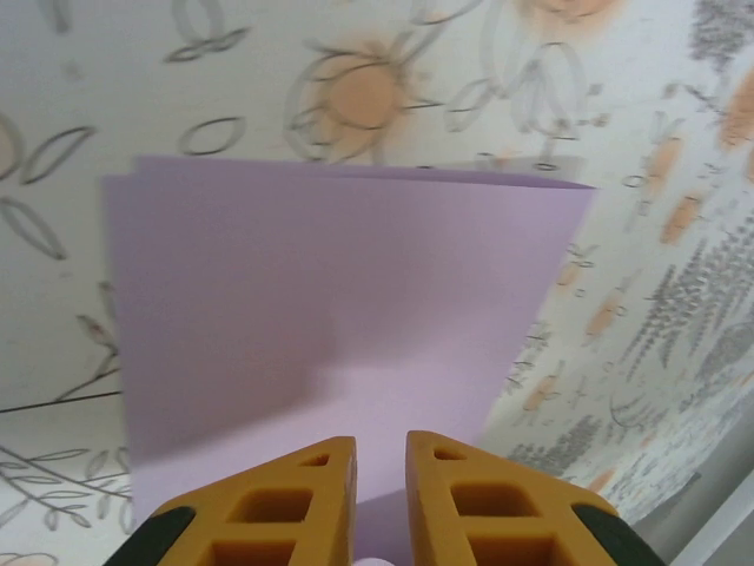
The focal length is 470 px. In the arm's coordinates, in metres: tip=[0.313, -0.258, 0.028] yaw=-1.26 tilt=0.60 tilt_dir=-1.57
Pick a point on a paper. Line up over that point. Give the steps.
Paper: at (330, 308)
Spot straight below the gripper: (338, 399)
Gap right in the image ≈ 0.000 m
Gap up in the image ≈ 0.027 m
Image right, in the arm's axes = (cos(yaw), sin(yaw)) = (cos(-1.26), sin(-1.26)) = (0.306, -0.952)
Image up, in the arm's axes = (-sin(yaw), cos(yaw)) = (0.952, 0.306)
Move = gap right · image right + gap up · image up = 0.000 · (0.306, -0.952) + 0.027 · (0.952, 0.306) = (0.026, 0.008) m
Target = tip + move = (0.313, -0.258) + (0.026, 0.008) = (0.339, -0.250) m
Distance to move = √(0.026² + 0.008²) = 0.027 m
Lined up already (within 0.02 m)? 0.027 ≥ 0.02, so no
